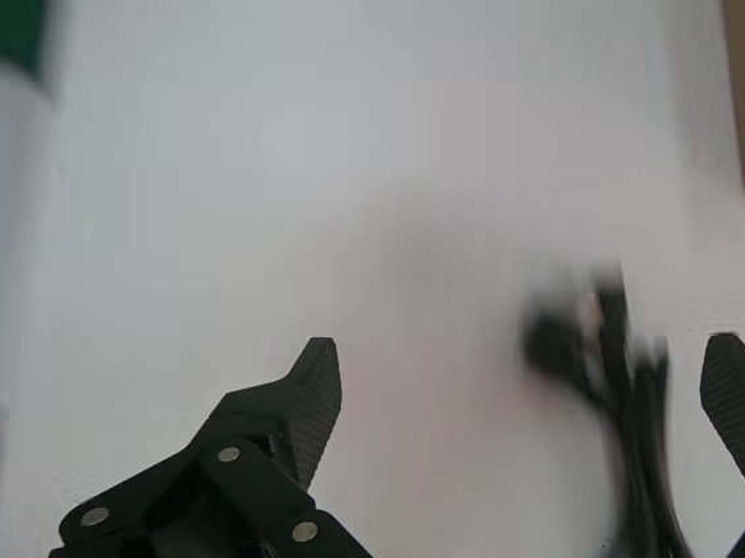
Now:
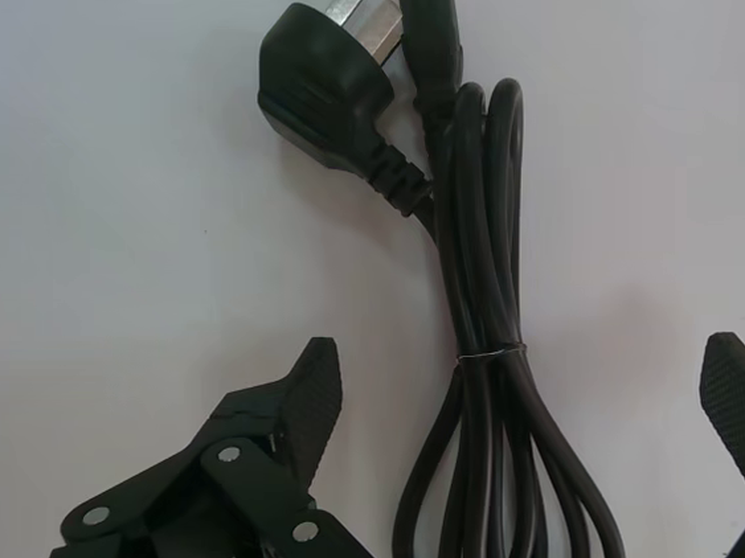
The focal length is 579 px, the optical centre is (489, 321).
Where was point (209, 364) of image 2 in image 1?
[472, 509]
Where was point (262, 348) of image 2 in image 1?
[502, 500]
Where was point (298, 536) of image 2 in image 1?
on the gripper
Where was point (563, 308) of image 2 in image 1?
[683, 478]
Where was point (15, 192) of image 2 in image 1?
[374, 403]
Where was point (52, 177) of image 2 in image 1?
[393, 395]
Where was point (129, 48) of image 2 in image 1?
[436, 320]
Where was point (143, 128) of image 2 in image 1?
[441, 366]
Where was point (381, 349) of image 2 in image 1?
[571, 502]
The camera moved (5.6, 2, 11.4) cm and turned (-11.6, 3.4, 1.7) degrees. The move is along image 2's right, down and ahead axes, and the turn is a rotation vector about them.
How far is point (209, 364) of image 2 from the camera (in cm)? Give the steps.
In image 1: (472, 509)
Lens distortion: small
With the camera's turn undone = (472, 509) rotated by (11.6, -3.4, -1.7) degrees = (443, 387)
Disparity in x = 443 - 209 = 234 px
Pixels from centre = 443 - 489 = -46 px
Depth = (focal length * move right - pixels from centre * move ahead) / disparity = (579 * 5.6 - (-46) * 11.4) / 234 = (3242.4 - (-524.4)) / 234 = 3766.8 / 234 = 16.1 cm
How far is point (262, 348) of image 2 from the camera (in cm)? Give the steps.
In image 1: (502, 500)
Lens distortion: small
With the camera's turn undone = (502, 500) rotated by (11.6, -3.4, -1.7) degrees = (471, 378)
Disparity in x = 471 - 262 = 209 px
Pixels from centre = 471 - 489 = -18 px
Depth = (focal length * move right - pixels from centre * move ahead) / disparity = (579 * 5.6 - (-18) * 11.4) / 209 = (3242.4 - (-205.2)) / 209 = 3447.6 / 209 = 16.5 cm
